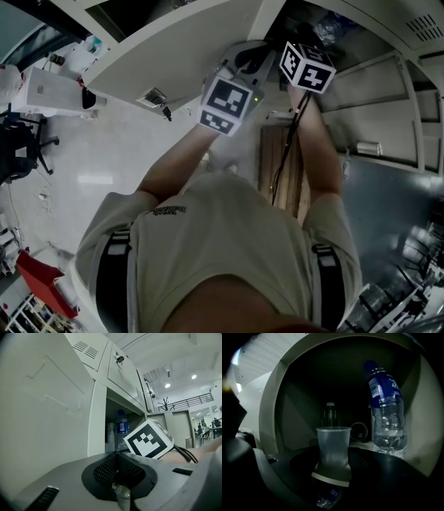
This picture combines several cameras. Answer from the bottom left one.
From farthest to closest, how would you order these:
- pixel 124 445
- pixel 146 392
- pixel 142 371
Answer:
pixel 142 371, pixel 146 392, pixel 124 445

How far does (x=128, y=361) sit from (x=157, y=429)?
502 millimetres

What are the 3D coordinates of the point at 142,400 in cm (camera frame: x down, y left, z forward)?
(-12.6, -18.1, 31.6)

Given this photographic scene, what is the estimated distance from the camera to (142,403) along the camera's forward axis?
0.948 feet

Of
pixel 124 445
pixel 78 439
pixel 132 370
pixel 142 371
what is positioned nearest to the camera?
pixel 78 439

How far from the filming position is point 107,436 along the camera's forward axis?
1.373 ft

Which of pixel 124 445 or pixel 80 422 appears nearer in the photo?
pixel 80 422

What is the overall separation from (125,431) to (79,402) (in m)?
0.232

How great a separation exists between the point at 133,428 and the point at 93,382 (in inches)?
12.33

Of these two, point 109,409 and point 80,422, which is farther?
point 109,409

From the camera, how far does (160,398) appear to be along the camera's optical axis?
4.336 metres

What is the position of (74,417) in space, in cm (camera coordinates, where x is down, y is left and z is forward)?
(-0.4, 4.1, 6.7)

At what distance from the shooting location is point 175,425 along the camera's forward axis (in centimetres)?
21.3

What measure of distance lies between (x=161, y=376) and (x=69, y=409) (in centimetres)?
514.7

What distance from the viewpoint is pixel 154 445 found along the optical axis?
8.3cm

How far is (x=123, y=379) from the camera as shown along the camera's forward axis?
19.7 cm

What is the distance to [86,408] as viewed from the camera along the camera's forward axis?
8.8cm

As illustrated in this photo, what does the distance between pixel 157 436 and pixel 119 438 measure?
20.5 centimetres

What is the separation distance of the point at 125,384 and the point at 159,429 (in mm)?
187

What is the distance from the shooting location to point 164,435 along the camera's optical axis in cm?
7.8

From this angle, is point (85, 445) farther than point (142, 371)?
No

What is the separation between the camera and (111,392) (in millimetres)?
151

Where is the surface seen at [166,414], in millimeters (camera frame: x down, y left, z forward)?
(-35, -270, 235)
